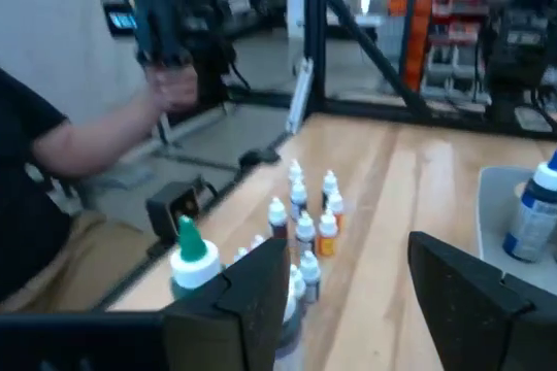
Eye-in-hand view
<question>Swiping the blue-topped bottle at (545, 197) away from the gripper: left or right, from the camera's view?</question>
<answer>right</answer>
<question>Starting at the white cap at (310, 271) in the picture, which horizontal direction leads away from the blue-topped bottle at (545, 197), right or left?</question>
<answer>left</answer>
